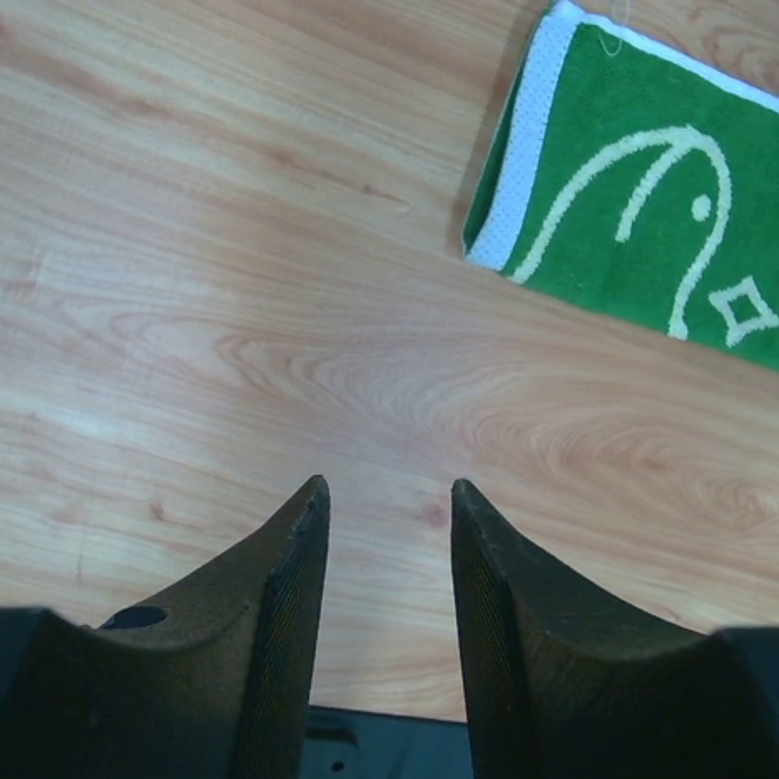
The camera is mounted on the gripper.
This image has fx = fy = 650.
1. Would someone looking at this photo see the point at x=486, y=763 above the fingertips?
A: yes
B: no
B: no
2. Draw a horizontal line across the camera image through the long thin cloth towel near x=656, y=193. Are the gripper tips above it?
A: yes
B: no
B: no
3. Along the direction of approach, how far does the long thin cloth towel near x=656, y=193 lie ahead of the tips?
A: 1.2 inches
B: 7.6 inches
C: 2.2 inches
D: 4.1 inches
B: 7.6 inches
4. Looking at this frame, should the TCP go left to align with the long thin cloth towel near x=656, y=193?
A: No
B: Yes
A: No
